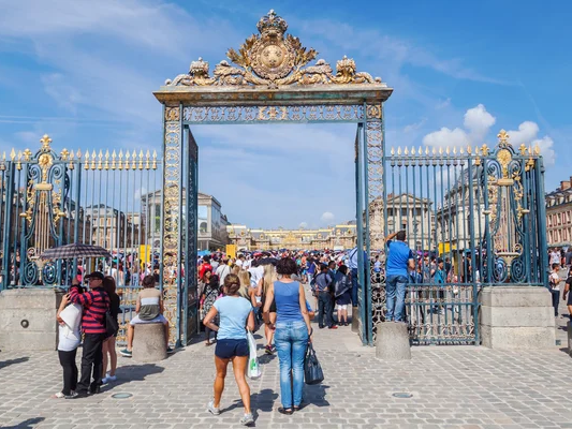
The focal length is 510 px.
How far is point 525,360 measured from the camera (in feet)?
30.2

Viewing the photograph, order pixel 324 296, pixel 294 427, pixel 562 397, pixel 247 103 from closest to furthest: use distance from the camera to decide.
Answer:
pixel 294 427 → pixel 562 397 → pixel 247 103 → pixel 324 296

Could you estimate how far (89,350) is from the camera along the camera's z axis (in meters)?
7.24

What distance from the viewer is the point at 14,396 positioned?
23.0 ft

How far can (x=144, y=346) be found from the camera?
9.36 meters

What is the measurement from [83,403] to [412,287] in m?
6.63

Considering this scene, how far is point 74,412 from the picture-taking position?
6343 mm

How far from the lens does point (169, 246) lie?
1094cm

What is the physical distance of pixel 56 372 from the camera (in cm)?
845

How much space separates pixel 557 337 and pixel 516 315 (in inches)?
102

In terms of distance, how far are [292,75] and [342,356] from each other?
585 centimetres

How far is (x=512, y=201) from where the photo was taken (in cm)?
1096

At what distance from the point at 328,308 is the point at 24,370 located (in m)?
7.87

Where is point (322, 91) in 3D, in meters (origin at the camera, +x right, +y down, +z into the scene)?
(0.76, -2.57, 10.75)

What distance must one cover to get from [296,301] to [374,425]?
1639mm

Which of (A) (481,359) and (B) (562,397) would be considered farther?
(A) (481,359)

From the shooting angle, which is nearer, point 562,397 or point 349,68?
point 562,397

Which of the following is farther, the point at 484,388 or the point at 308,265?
the point at 308,265

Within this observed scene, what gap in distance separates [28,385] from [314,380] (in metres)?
4.46

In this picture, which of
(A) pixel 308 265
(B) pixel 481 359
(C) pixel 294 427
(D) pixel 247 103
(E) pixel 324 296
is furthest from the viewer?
(A) pixel 308 265

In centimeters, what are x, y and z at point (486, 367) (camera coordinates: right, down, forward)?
(338, 258, 872)

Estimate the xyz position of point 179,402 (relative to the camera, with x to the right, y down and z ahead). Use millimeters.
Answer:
(-1394, 2470, 6700)

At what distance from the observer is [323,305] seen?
14.5 meters
